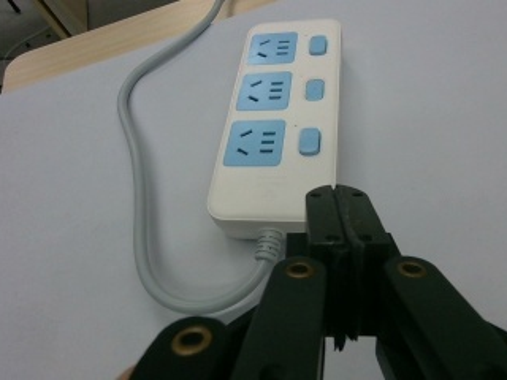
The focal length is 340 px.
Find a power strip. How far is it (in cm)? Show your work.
Pixel: (276, 155)
Endpoints: (226, 124), (336, 132)
Apparent size = sqrt((336 - 226)^2 + (132 - 124)^2) = 110 px
True size ≈ 6.9 cm
Distance = focal length * true size / apparent size = 340 * 6.9 / 110 = 21.3 cm
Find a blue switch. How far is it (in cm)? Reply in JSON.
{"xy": [309, 136], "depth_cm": 19.8}
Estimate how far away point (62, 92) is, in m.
0.295
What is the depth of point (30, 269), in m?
0.212
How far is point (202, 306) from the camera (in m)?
0.170
